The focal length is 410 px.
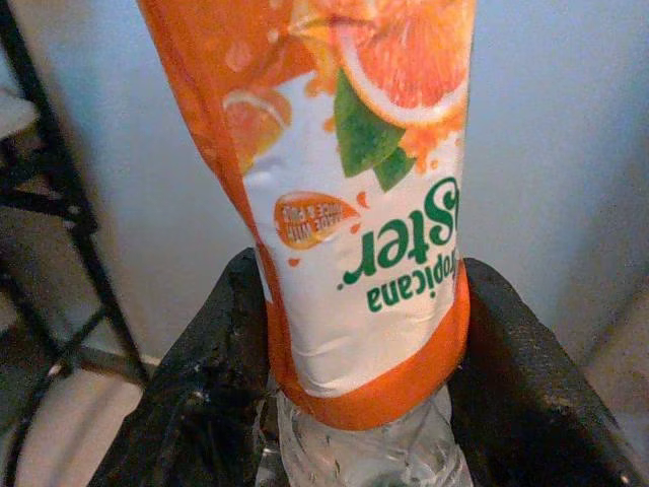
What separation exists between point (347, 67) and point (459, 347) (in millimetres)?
49

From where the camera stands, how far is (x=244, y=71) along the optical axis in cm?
5.5

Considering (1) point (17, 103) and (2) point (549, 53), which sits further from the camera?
(1) point (17, 103)

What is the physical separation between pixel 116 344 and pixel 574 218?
2.819 feet

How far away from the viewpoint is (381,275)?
0.201ft

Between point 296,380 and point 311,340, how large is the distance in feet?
0.034

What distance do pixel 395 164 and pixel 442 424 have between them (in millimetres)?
50

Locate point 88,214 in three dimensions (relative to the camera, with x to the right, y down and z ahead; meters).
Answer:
(-0.329, -0.037, 0.573)

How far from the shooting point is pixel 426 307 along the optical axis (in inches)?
2.55

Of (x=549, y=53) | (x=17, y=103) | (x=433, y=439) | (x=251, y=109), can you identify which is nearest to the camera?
(x=251, y=109)

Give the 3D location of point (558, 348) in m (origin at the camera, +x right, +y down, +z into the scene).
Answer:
(0.036, 0.017, 0.064)

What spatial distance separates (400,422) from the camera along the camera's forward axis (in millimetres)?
73

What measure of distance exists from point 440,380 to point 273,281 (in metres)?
0.033

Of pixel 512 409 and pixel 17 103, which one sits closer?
pixel 512 409

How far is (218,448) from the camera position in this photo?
6.1 cm

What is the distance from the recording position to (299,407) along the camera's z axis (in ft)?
0.237

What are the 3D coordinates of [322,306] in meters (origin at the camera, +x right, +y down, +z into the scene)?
(0.000, 0.010, 0.061)

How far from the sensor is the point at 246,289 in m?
0.073

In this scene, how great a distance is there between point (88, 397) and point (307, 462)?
935mm

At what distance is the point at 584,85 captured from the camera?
1.220ft

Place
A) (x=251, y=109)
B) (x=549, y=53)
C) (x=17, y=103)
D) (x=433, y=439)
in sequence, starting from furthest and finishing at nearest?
1. (x=17, y=103)
2. (x=549, y=53)
3. (x=433, y=439)
4. (x=251, y=109)

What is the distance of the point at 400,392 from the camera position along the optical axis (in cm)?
6.6

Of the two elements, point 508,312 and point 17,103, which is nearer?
point 508,312
